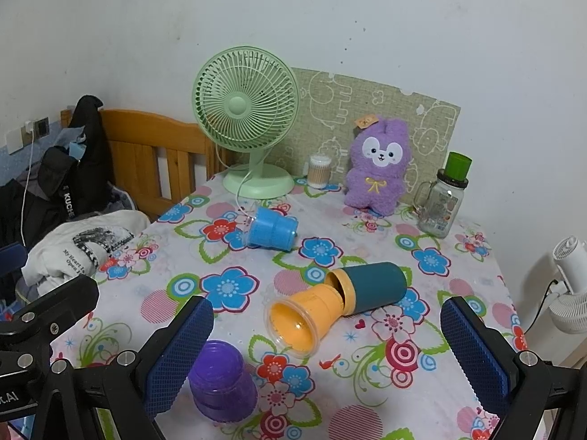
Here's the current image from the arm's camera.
If the camera moved only as far as the blue cup located at (272, 230) is away, would it still fall short of the purple cup located at (222, 385)? Answer in JSON.
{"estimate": "no"}
Scanning the photo from top to bottom, do you reach the blue cup located at (272, 230) after the purple cup located at (222, 385)? Answer in JSON.
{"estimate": "no"}
For an observer way out past the purple cup located at (222, 385) and the blue cup located at (272, 230), facing the camera, which would be the foreground object, the purple cup located at (222, 385) or the blue cup located at (272, 230)? Answer in JSON.
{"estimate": "the blue cup"}
